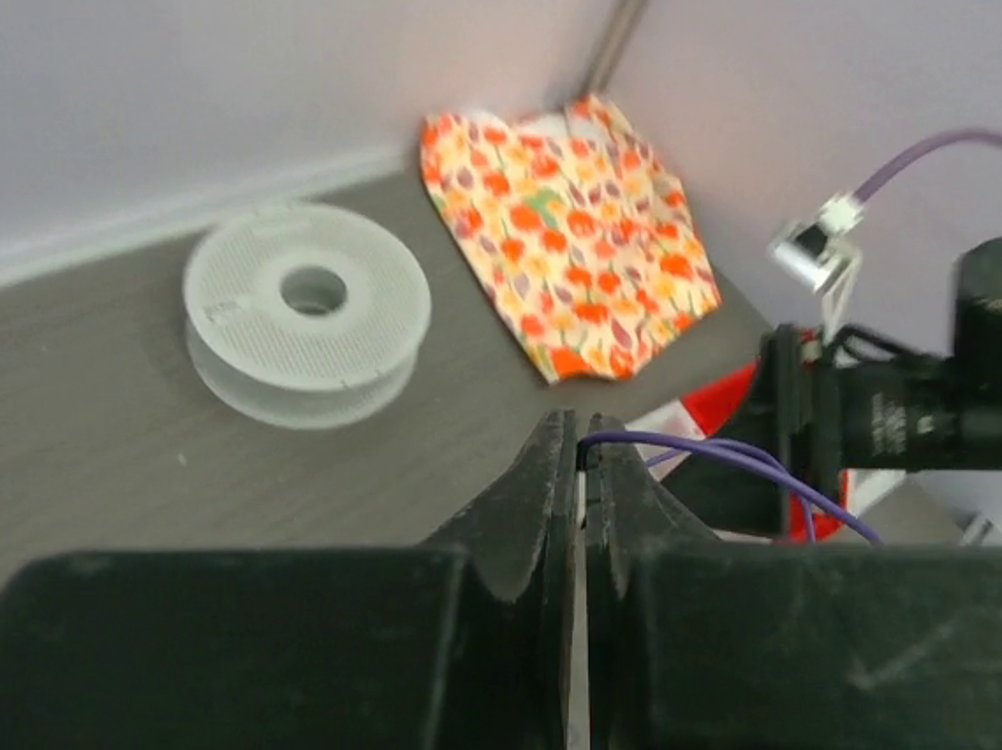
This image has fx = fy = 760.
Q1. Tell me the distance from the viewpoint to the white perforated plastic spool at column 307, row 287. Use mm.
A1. Around 670 millimeters.

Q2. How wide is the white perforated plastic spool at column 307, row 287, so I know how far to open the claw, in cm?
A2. Maybe 19.1 centimeters.

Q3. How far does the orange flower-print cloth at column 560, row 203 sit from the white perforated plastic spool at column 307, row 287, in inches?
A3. Straight line: 13.3 inches.

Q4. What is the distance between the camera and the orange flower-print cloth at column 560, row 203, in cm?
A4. 90.3 centimeters.

